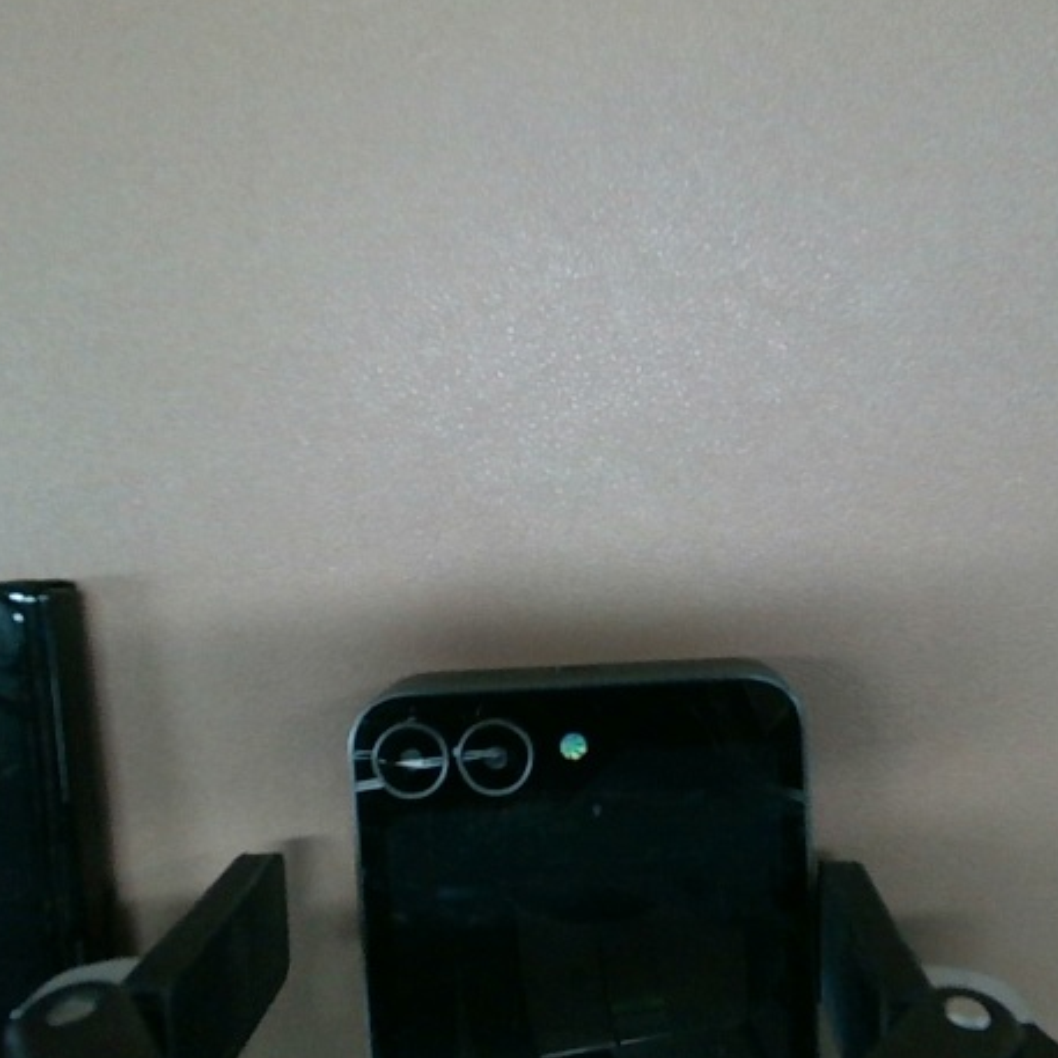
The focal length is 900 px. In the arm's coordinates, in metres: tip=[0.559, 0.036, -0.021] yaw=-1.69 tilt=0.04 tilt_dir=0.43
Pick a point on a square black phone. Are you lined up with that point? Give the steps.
Square black phone: pixel (579, 887)
Where the gripper would land: (552, 879)
Gap right in the image ≈ 0.007 m
Gap up in the image ≈ 0.011 m
Image right, in the arm's axes = (cos(yaw), sin(yaw)) = (cos(-1.69), sin(-1.69)) = (-0.119, -0.993)
Image up, in the arm's axes = (-sin(yaw), cos(yaw)) = (0.993, -0.119)
Move = gap right * image right + gap up * image up = 0.007 * (-0.119, -0.993) + 0.011 * (0.993, -0.119) = (0.010, -0.008) m
Target = tip + move = (0.559, 0.036) + (0.010, -0.008) = (0.569, 0.028) m
Length of the move = sqrt(0.010^2 + (-0.008)^2) = 0.013 m
Lined up (within 0.02 m)? 0.013 < 0.02, so yes
